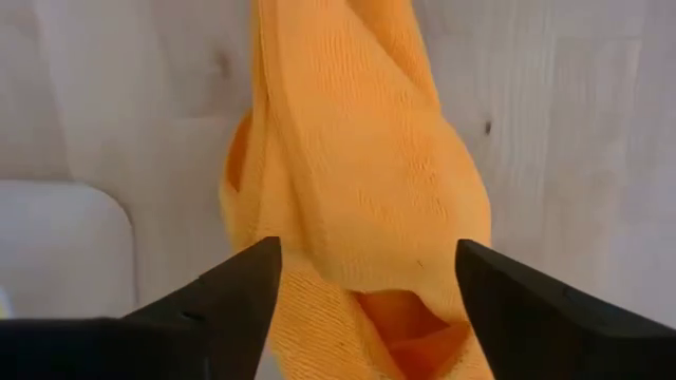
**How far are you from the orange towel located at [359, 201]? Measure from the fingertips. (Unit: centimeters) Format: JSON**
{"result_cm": 1.6}

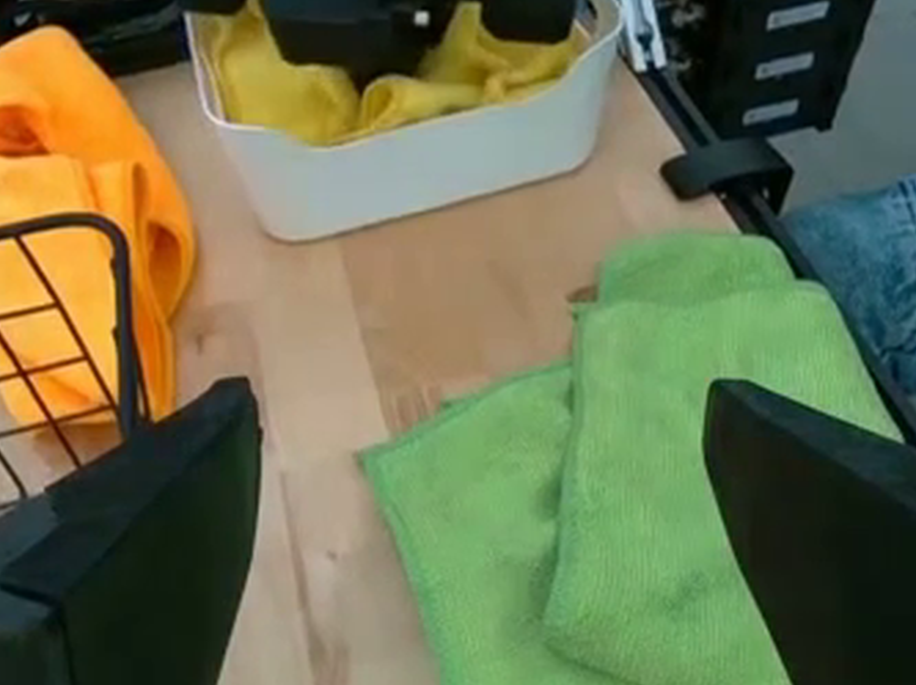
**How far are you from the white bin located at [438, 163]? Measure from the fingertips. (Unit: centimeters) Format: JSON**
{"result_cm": 31.8}

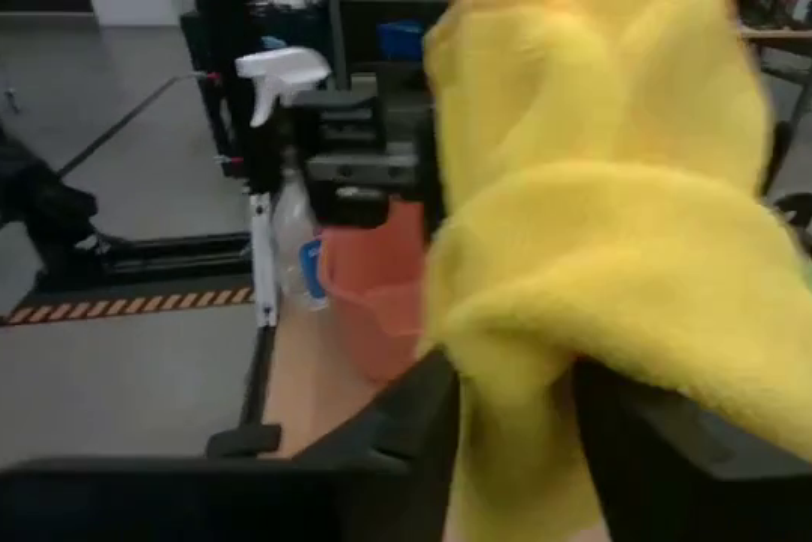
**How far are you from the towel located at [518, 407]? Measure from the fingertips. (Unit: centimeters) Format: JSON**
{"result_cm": 1.8}

